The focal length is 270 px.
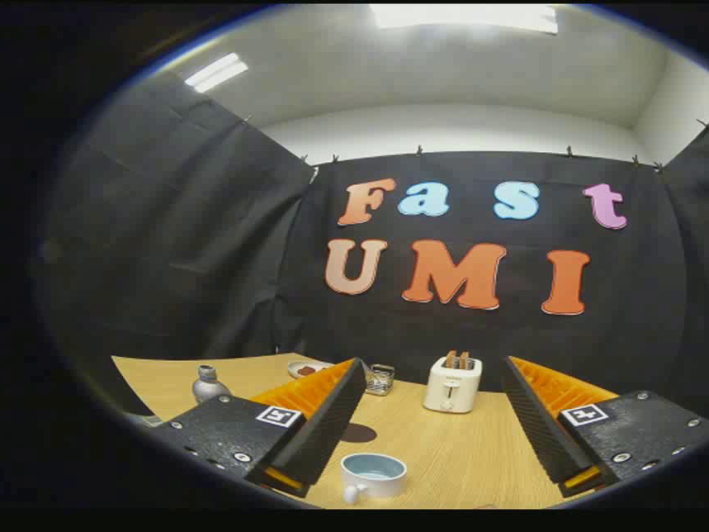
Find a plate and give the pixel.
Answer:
[307, 369]

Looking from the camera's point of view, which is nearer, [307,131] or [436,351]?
[436,351]

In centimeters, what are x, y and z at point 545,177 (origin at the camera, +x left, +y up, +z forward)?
(-78.2, 45.2, 88.1)

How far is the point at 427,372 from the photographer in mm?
954

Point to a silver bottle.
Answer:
[207,383]

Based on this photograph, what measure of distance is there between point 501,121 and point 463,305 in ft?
4.231

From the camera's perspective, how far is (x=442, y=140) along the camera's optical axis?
1363 mm

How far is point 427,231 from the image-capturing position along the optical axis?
3.666 ft

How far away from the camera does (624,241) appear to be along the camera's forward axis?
639mm

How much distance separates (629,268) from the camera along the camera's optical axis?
61.0 centimetres

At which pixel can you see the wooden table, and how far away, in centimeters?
(461, 454), 35.8 centimeters

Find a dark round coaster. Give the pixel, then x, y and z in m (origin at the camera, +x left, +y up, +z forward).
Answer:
[358, 434], at (0.020, -0.410, 0.478)

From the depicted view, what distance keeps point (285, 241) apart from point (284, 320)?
51.0 centimetres

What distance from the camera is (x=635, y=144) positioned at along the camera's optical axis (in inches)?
29.90

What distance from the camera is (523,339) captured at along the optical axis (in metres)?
0.784

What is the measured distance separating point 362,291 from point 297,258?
483 millimetres

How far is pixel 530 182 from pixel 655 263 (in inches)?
26.96

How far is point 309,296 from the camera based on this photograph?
1410 millimetres

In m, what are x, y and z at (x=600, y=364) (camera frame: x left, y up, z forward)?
(-0.835, -0.420, 0.594)

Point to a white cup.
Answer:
(373, 476)

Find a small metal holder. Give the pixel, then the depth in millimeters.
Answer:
(381,378), 754 millimeters

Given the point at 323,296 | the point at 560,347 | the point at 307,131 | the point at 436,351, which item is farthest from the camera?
the point at 307,131

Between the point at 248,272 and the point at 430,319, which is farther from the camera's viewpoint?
the point at 248,272
